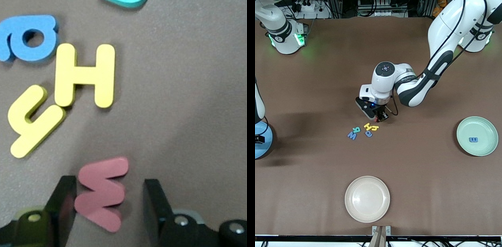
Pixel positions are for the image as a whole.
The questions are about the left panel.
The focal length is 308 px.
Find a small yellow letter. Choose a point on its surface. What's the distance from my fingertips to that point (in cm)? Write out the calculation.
Where the fingertips would meet: at (110, 203), depth: about 16.4 cm
Small yellow letter: at (37, 123), depth: about 15.3 cm
Ahead = object depth - fingertip depth = 15.3 - 16.4 = -1.1 cm
Right of the fingertips: about -3.6 cm
Down from the fingertips: about -4.4 cm
Total distance = sqrt(ahead^2 + right^2 + down^2) = sqrt((-1.1)^2 + (-3.6)^2 + (-4.4)^2) = 5.8 cm
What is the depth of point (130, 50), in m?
0.16
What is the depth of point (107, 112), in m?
0.16
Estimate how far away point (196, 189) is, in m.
0.15
